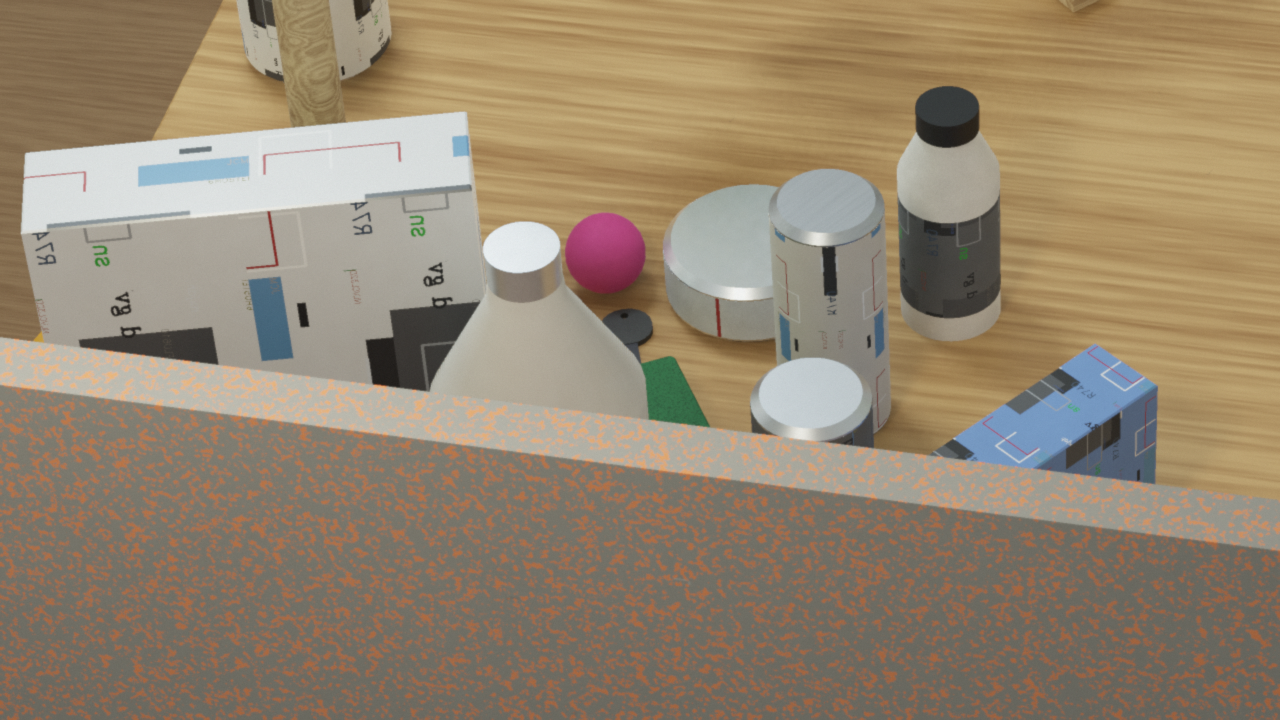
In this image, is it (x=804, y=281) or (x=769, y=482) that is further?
(x=804, y=281)

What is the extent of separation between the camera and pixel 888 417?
2044 millimetres

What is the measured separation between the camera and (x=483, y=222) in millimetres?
2174

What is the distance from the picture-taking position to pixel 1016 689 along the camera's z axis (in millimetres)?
1270

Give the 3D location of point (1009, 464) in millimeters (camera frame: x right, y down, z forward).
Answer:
(162, 46, 1895)

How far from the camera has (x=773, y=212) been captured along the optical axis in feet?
6.441

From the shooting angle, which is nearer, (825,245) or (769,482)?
(769,482)

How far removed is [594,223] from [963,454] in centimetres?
28.5

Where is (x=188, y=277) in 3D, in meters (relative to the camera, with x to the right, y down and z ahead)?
(-0.184, -0.034, 1.756)

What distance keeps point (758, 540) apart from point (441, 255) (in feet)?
1.724

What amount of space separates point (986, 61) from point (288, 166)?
1.941ft

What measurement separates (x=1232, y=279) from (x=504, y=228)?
53.8cm

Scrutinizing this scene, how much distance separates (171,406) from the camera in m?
1.277

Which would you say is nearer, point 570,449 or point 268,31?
point 570,449

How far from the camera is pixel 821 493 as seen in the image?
4.050ft

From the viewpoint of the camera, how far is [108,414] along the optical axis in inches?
50.64

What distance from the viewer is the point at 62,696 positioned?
138.3cm
